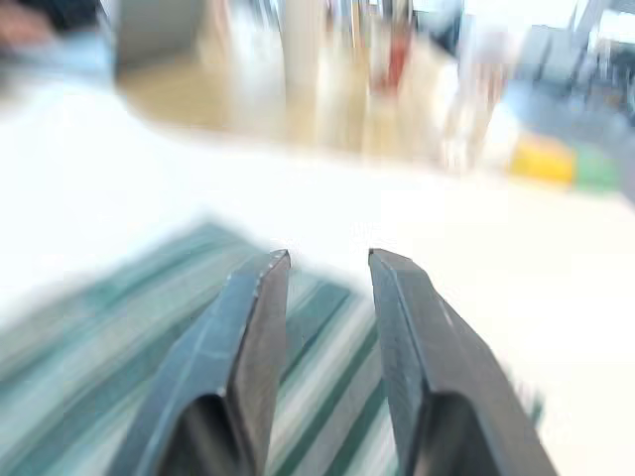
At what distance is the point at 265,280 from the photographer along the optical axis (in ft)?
0.239

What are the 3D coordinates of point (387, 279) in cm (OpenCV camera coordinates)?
(1.7, 0.6, 7.6)

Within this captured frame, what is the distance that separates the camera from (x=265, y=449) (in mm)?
67

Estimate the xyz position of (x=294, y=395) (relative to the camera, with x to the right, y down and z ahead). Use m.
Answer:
(-0.015, 0.075, 0.160)

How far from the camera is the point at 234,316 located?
6.3 cm

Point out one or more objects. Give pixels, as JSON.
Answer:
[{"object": "striped cloth", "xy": [327, 397]}]

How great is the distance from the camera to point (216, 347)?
5.8 centimetres

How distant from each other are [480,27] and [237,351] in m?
0.423

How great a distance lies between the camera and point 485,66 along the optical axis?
342 millimetres

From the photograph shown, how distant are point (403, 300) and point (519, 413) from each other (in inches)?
1.09

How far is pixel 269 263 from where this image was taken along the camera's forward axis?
8.0cm

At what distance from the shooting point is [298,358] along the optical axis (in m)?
0.177

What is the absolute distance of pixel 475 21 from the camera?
32.6 centimetres
